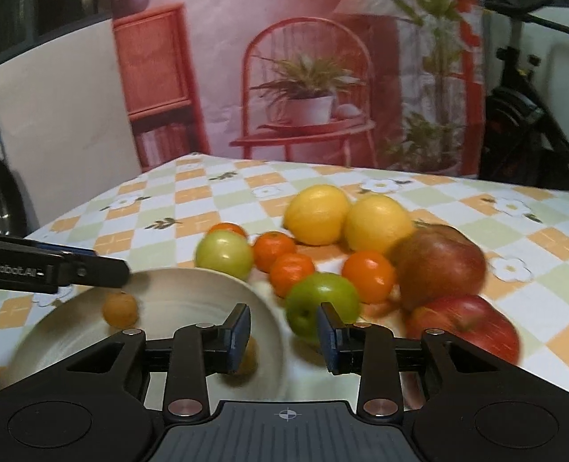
Input: Say the depth of the dark green apple at (325, 288). Give it in centimetres. Return JSON.
Output: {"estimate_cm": 18.9}
Input: Which of these two is further from the camera: the point at (108, 36), the point at (153, 286)? Return JSON.
Output: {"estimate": "point at (108, 36)"}
Input: I'm wondering how far the point at (153, 286) is from the dark green apple at (325, 288). Give it in centimetres. Return JSON.
Output: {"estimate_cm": 14.5}
Input: Give me the depth of the point at (472, 363). Give it in centimetres. Return JSON.
Output: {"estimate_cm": 7.2}
